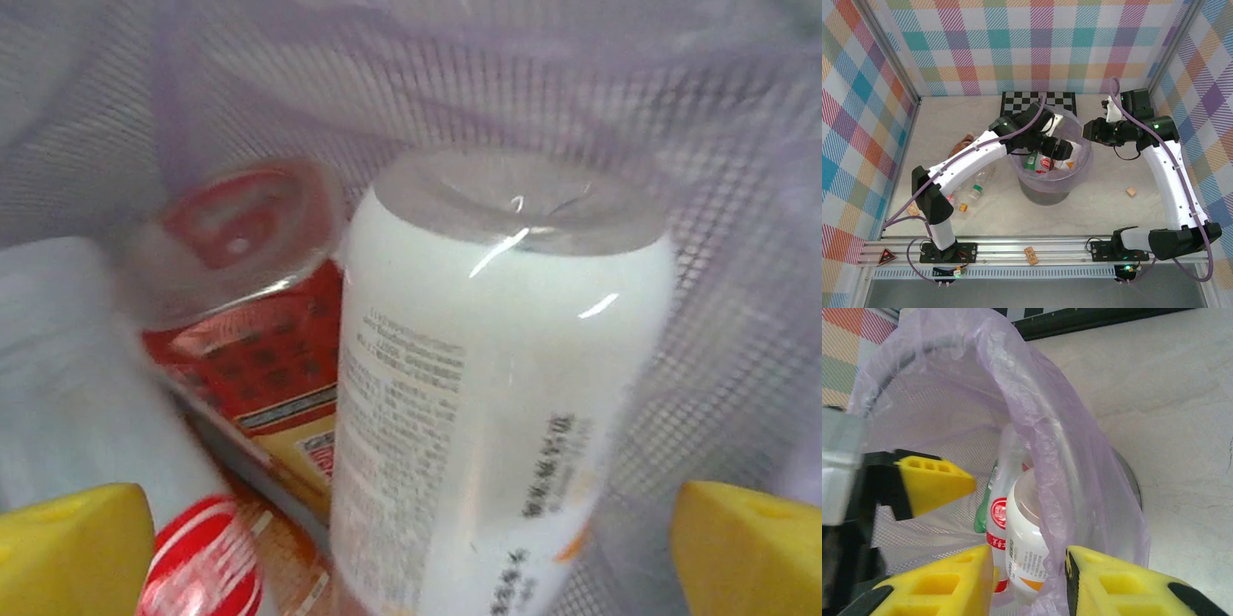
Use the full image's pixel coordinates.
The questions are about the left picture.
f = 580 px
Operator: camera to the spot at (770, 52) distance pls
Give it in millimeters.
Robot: 90
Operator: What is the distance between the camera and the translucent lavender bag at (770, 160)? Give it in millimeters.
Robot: 99
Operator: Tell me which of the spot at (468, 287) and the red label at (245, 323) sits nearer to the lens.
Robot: spot at (468, 287)
